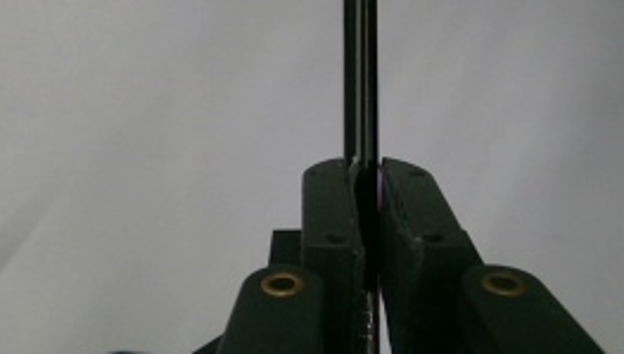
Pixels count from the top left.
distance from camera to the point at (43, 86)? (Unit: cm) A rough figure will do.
27 centimetres
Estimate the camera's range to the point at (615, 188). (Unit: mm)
229 millimetres
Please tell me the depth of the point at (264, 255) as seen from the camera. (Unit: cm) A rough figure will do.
23 centimetres
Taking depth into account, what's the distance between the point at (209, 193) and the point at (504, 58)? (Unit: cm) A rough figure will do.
16 centimetres
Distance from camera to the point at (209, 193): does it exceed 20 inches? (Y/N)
N
